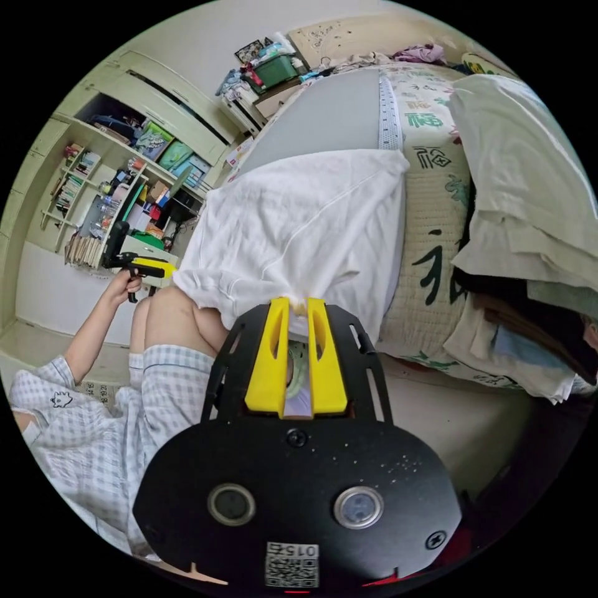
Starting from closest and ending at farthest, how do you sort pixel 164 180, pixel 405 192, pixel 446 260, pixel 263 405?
pixel 263 405
pixel 446 260
pixel 405 192
pixel 164 180

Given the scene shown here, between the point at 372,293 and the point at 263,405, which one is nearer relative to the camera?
the point at 263,405

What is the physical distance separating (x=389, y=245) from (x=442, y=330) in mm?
140

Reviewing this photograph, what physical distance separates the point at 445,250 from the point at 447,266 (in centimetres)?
2.6

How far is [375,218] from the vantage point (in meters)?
0.229

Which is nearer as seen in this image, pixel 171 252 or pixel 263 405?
pixel 263 405

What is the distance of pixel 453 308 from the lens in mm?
179

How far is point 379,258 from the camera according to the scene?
0.223 m

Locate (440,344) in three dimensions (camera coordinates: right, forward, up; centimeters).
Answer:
(20.1, 19.9, -6.0)

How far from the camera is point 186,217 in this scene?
1.944 m

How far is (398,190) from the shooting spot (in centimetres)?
23.3

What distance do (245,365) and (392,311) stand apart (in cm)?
21.6

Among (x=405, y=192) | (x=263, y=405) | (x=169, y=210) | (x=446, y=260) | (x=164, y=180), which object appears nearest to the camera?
(x=263, y=405)

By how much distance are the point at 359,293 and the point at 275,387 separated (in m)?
0.196

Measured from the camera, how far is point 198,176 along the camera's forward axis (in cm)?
186.6

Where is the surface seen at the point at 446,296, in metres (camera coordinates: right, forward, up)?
(0.194, 0.185, 0.008)

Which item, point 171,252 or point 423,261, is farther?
point 171,252

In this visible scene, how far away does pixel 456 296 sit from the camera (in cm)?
17.6

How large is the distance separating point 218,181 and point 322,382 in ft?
9.183

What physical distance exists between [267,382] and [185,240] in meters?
2.601

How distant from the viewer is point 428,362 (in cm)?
24.3

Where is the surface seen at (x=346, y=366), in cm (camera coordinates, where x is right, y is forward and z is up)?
(2.0, 7.2, -2.8)

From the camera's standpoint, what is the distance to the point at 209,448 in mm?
38
